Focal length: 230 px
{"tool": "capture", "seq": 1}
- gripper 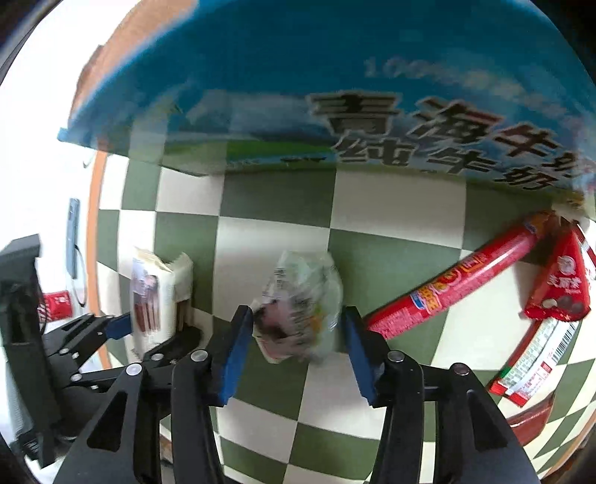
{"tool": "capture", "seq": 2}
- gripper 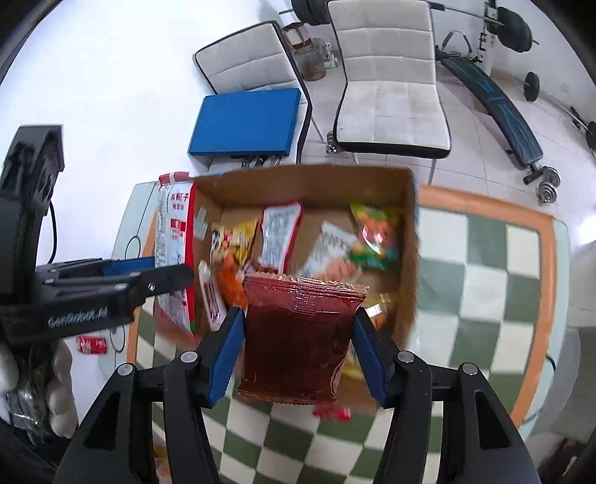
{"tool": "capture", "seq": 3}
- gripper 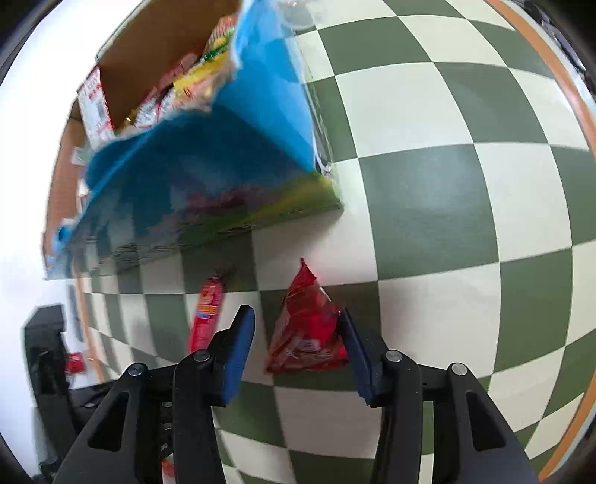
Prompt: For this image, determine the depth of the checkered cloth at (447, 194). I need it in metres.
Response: About 0.121 m.

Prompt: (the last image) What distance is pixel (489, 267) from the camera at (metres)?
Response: That's 0.111 m.

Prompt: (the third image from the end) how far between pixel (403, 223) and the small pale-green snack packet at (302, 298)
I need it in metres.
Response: It's about 0.065 m.

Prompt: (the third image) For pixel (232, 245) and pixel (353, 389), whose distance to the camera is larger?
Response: Pixel (232, 245) is deeper.

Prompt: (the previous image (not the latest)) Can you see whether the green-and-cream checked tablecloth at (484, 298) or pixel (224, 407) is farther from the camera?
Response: Pixel (224, 407) is deeper.

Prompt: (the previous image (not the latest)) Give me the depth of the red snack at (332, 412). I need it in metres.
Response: Approximately 0.288 m.

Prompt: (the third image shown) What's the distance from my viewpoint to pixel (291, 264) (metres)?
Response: Roughly 0.154 m from the viewpoint.

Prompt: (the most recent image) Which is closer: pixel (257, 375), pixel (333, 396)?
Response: That's pixel (333, 396).

